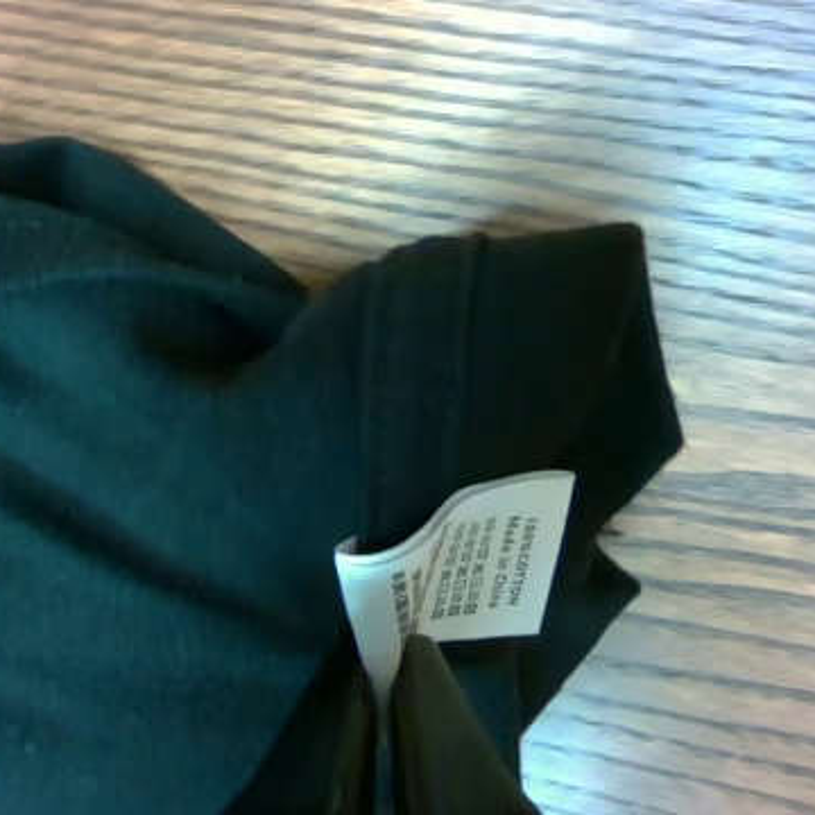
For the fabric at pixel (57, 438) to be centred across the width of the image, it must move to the right.
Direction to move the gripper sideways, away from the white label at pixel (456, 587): left.
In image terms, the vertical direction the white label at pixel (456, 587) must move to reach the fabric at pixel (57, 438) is up.
